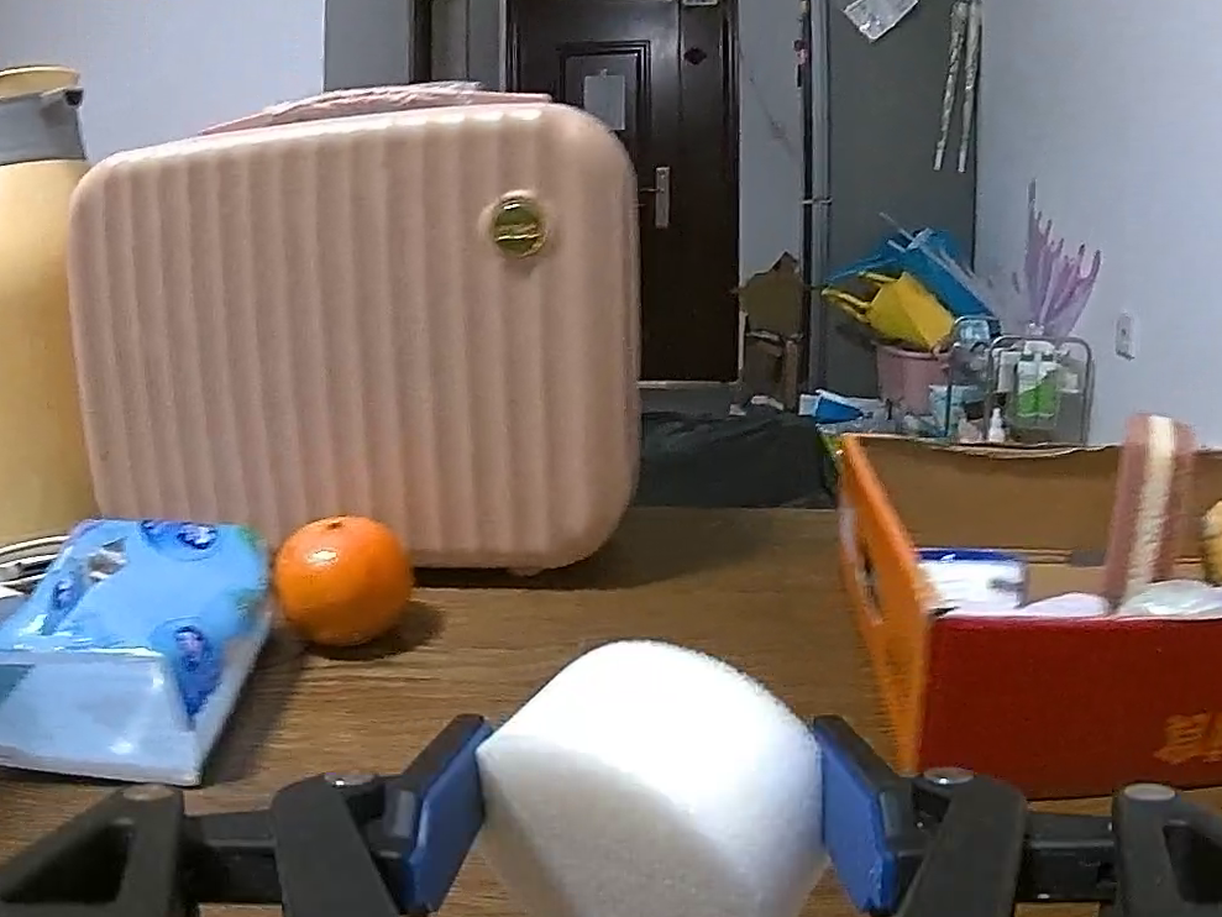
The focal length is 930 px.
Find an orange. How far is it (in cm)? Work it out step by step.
Pixel: (345, 569)
Edge pixels: (323, 519), (364, 641)
Apparent span = √((364 − 323)² + (641 − 519)²) = 129 px
Real span ≈ 5.9 cm
Distance from the camera = focal length × real span ÷ apparent span = 930 × 5.9 ÷ 129 = 42.5 cm
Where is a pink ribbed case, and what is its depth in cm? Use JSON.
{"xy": [303, 318], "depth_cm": 42.8}
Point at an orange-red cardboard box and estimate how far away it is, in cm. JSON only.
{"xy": [1059, 708], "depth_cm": 27.5}
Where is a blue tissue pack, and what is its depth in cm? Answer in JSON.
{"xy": [117, 675], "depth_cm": 28.1}
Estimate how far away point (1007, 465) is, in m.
0.484
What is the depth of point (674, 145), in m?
4.617
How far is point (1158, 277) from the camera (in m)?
1.602
